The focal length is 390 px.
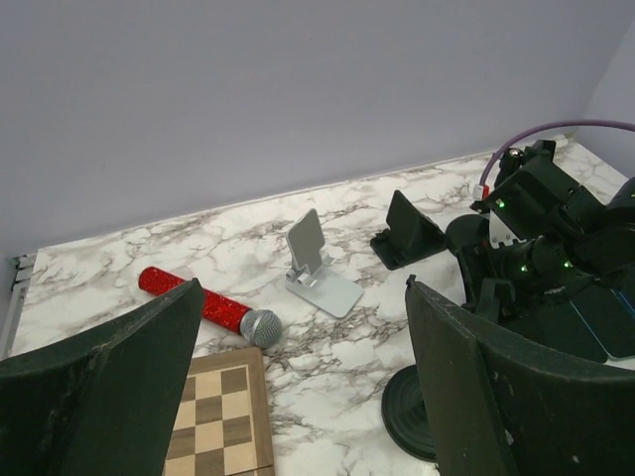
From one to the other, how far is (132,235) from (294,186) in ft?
1.009

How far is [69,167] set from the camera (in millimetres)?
597

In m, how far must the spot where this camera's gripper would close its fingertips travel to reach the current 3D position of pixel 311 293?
0.438

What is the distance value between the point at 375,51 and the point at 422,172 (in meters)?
0.269

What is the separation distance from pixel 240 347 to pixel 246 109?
36.8 centimetres

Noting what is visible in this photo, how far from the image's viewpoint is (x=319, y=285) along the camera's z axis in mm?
593

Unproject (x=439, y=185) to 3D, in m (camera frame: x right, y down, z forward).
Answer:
(0.234, -0.112, 0.763)

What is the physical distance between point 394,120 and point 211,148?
335mm

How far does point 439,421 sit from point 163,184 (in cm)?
65.4

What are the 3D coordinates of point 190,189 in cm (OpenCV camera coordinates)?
(-23.3, -9.5, 69.4)

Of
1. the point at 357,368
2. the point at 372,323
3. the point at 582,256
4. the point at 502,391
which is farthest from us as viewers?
the point at 372,323

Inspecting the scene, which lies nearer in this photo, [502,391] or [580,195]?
[502,391]

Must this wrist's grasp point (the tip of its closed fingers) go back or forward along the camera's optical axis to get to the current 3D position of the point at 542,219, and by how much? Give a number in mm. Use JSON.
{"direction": "forward", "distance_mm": 226}

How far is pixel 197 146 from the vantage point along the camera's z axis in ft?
2.099

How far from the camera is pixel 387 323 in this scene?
21.73 inches

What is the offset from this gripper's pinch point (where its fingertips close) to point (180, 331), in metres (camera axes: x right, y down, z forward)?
(-0.039, 0.010, -0.022)

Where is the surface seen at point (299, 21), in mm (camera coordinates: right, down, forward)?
(-30, -317, 551)

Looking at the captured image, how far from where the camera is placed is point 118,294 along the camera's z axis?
0.597 m

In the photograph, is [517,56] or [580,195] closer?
[580,195]

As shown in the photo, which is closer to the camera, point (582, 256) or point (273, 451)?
point (582, 256)

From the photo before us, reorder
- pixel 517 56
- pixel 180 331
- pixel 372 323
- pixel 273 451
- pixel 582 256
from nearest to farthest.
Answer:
1. pixel 180 331
2. pixel 582 256
3. pixel 273 451
4. pixel 372 323
5. pixel 517 56

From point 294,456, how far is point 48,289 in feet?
1.529

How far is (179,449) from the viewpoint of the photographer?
42.1 cm

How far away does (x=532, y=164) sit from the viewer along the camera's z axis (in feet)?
1.231

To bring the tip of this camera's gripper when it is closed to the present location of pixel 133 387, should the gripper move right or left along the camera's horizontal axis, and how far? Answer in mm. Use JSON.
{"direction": "left", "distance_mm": 40}

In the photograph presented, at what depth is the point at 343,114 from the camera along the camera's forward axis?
0.681 m

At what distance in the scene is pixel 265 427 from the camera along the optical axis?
0.434 metres
